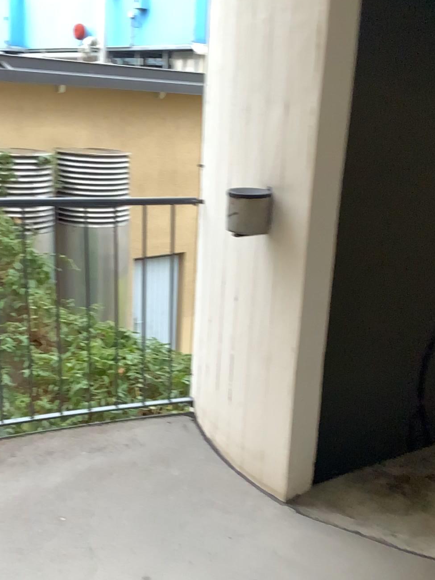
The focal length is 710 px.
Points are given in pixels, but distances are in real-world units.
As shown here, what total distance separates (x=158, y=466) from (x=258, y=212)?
1122mm

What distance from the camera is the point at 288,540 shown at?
245 cm

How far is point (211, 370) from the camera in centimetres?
302

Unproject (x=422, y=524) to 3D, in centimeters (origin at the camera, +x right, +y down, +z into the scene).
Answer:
(76, 87, 260)

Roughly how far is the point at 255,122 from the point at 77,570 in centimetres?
162

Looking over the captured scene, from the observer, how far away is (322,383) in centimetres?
477

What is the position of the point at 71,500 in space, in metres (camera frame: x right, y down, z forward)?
(-0.54, 0.77, 2.59)

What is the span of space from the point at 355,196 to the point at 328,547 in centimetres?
280

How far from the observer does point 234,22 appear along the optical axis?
2620mm

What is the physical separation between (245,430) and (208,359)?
1.27 ft

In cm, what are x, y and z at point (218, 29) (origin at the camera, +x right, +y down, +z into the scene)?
(0, -101, 280)

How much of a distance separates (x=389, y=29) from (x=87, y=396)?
2905 mm

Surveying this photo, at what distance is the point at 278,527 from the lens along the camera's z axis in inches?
99.4

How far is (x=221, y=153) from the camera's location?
9.23 ft

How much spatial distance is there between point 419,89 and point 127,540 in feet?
11.3

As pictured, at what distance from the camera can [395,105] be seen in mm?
4595

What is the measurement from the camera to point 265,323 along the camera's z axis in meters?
2.61

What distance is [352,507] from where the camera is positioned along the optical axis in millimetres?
2672
